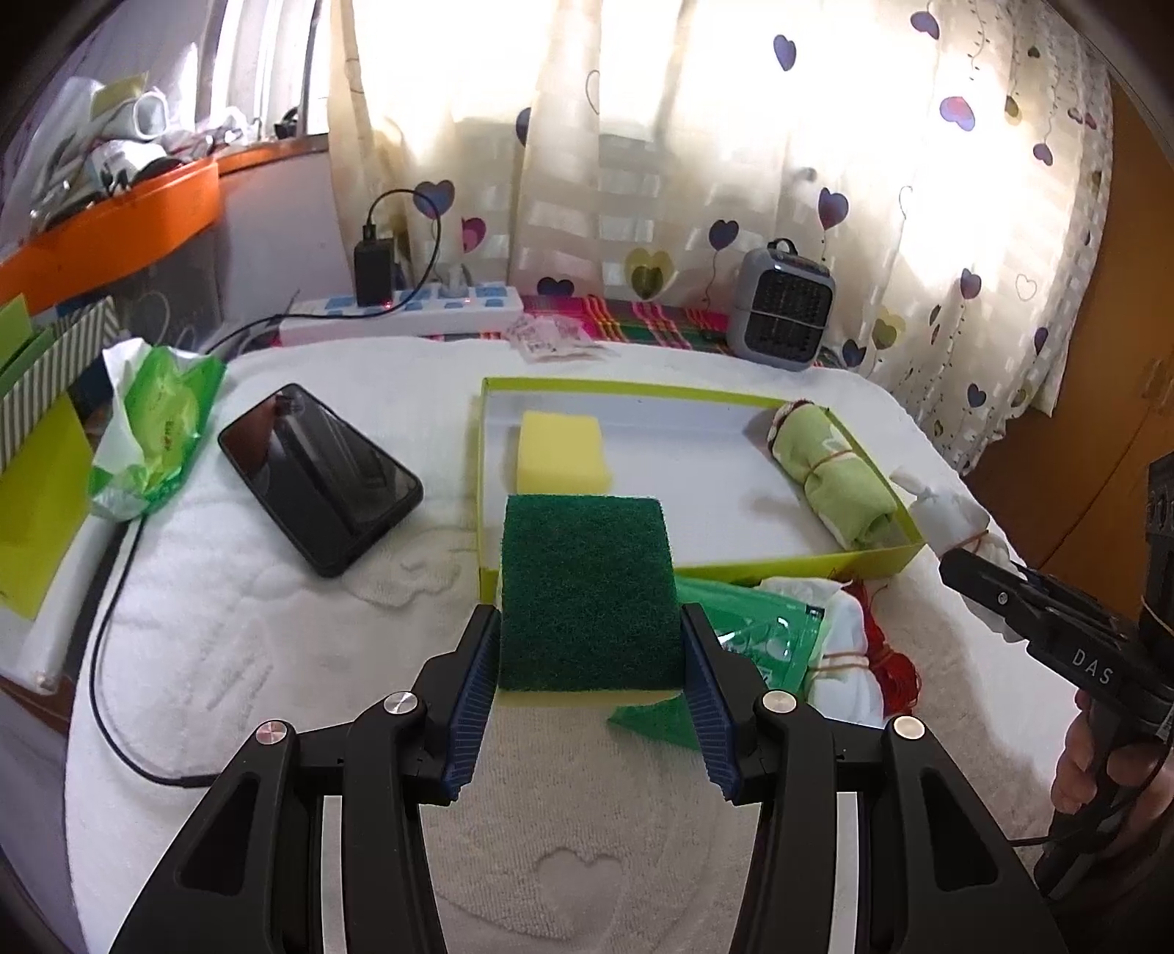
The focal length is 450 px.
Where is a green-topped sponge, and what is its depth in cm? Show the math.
Pixel: (588, 594)
Opposite edges: (500, 599), (676, 603)
Size in the image = sqrt((676 - 500)^2 + (603 - 599)^2) = 176 px
Physical size: about 4.4 cm
Depth = focal length * physical size / size in the image = 450 * 4.4 / 176 = 11.3 cm
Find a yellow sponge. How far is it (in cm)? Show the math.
Pixel: (560, 448)
Opposite edges: (518, 451), (602, 454)
Size in the image = sqrt((602 - 518)^2 + (454 - 451)^2) = 84 px
Physical size: about 4.5 cm
Depth = focal length * physical size / size in the image = 450 * 4.5 / 84 = 24.1 cm
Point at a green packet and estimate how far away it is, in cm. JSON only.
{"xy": [764, 627], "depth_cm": 16.8}
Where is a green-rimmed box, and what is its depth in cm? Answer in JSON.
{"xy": [690, 448], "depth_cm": 30.7}
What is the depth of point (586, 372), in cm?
36.3
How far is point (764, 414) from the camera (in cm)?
32.7
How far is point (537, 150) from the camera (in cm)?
35.8
